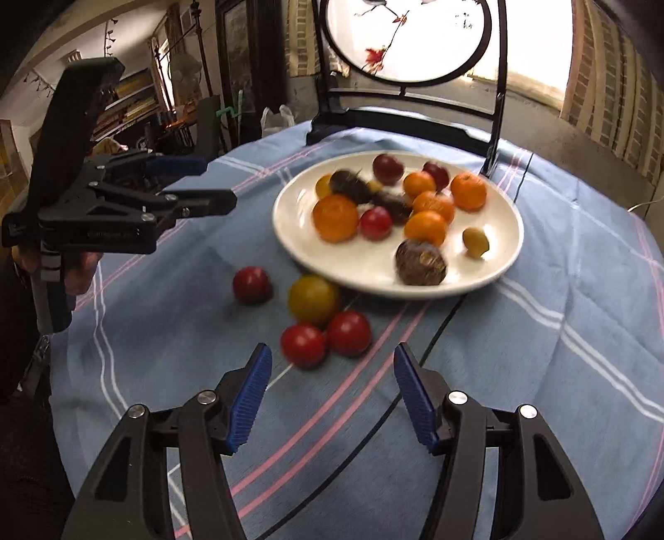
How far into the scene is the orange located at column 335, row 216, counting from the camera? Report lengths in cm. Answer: 22.1 centimetres.
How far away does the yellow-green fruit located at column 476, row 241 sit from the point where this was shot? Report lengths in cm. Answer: 19.5 centimetres.
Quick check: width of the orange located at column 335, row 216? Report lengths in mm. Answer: 41 millimetres.
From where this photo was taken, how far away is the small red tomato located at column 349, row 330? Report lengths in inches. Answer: 6.3 inches.
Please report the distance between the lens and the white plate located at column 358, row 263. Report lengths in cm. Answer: 22.0 centimetres.
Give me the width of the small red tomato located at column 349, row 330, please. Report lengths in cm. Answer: 2.8 centimetres.
